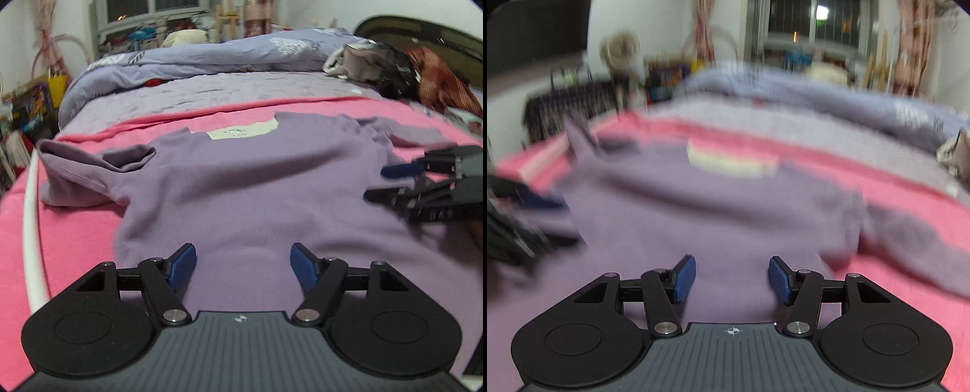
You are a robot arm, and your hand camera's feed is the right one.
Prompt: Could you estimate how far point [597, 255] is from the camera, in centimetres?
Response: Around 14.5 centimetres.

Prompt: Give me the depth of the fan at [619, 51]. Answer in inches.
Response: Around 41.4 inches.

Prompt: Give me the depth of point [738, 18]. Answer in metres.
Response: Around 1.834 metres.

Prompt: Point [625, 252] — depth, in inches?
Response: Around 6.0 inches.

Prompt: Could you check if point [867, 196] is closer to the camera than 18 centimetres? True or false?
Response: False.

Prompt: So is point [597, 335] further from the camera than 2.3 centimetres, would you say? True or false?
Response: True.

